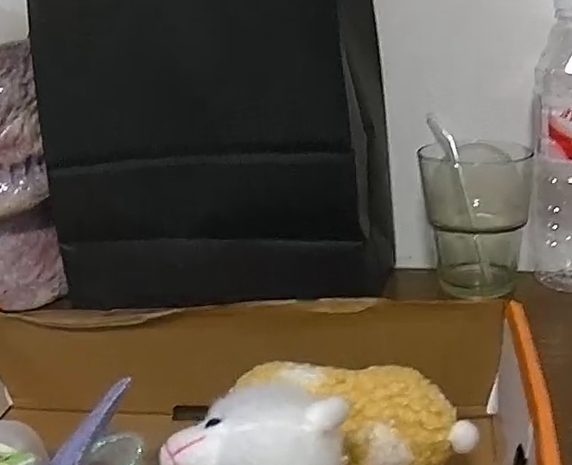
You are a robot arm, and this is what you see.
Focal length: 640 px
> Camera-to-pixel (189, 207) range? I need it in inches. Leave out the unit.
18.6
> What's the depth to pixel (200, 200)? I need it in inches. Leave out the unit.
18.4
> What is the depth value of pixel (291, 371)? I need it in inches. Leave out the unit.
10.8
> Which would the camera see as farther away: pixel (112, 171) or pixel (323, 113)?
pixel (112, 171)
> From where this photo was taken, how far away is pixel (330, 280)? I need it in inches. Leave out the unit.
17.7
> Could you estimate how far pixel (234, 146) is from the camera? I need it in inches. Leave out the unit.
17.5
